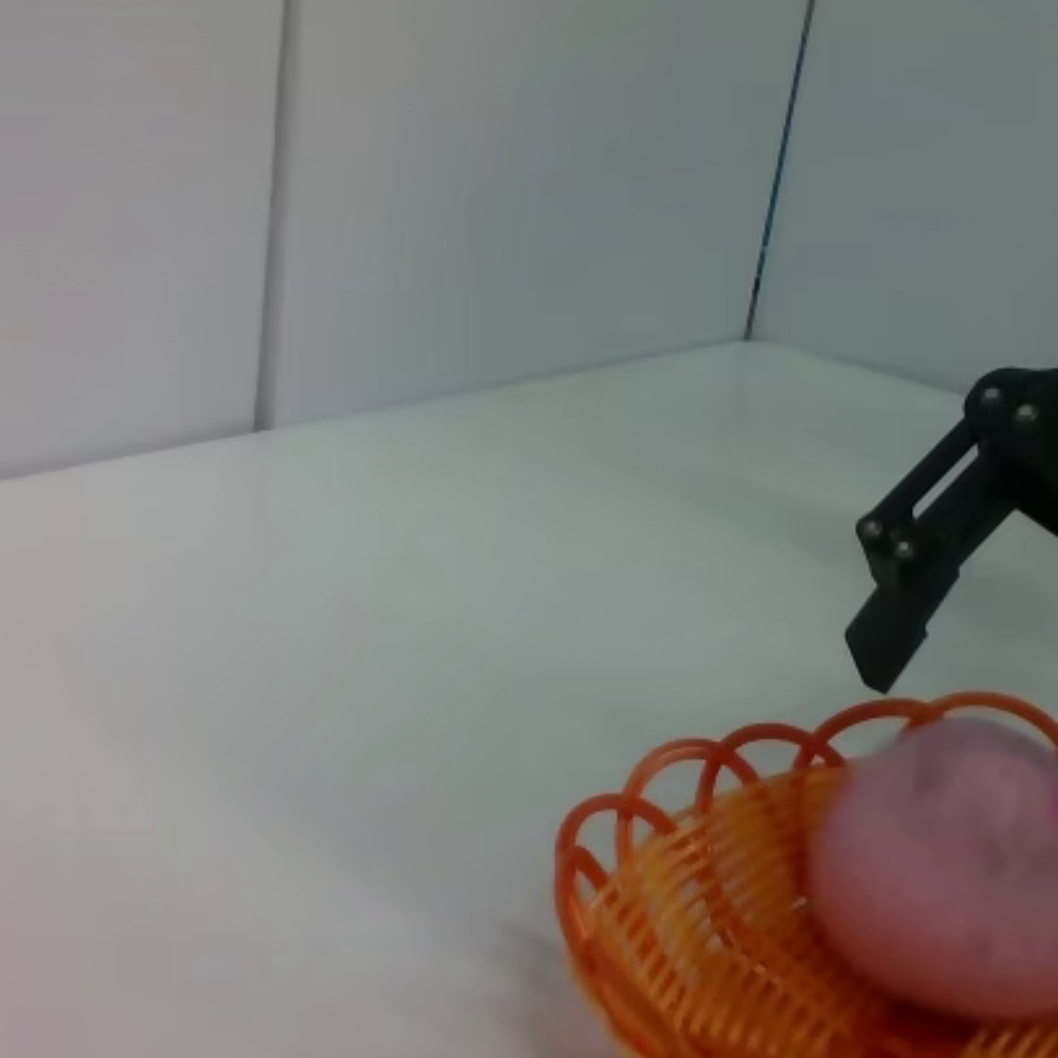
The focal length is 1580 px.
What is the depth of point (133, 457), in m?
0.511
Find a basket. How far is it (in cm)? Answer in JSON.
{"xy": [706, 973], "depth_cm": 28.6}
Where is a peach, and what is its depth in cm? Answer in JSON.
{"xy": [971, 867], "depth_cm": 27.8}
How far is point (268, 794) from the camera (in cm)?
34.2
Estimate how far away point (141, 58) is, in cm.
45.6
